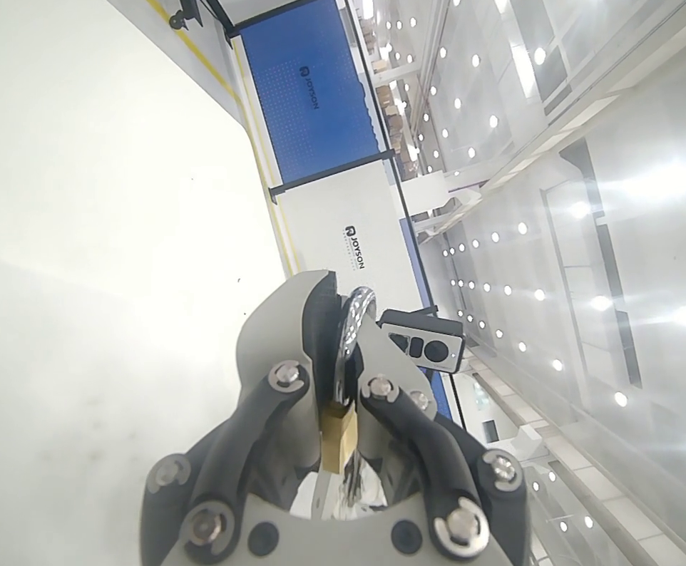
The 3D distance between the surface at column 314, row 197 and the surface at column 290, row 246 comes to 49 centimetres.
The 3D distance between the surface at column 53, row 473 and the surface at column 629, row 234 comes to 555 centimetres.
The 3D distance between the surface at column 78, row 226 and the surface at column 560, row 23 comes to 603 centimetres.
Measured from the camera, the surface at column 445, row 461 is 7 centimetres away.
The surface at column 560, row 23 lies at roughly 429 centimetres from the camera.
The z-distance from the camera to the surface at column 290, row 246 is 322 centimetres.
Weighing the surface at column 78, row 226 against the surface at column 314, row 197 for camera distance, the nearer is the surface at column 78, row 226.
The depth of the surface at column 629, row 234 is 417 centimetres.
